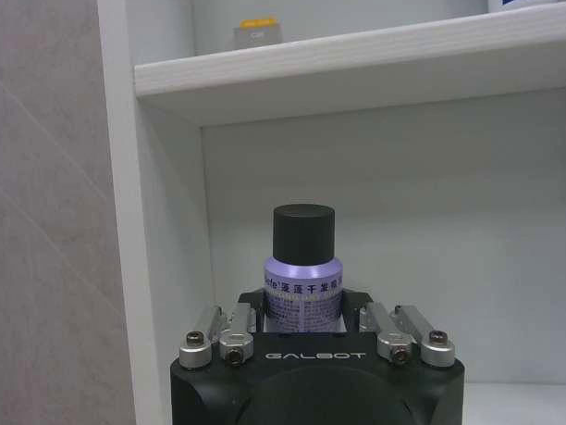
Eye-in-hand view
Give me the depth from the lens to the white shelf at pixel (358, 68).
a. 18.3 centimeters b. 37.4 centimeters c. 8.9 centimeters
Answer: a.
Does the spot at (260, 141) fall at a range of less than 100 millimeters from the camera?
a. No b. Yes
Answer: a.
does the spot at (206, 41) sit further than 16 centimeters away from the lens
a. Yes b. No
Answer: a.
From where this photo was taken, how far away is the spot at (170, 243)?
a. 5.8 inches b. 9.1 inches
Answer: b.
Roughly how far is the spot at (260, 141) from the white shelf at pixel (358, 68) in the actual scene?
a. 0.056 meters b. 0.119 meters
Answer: b.
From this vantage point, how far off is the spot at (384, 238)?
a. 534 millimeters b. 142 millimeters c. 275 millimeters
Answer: c.
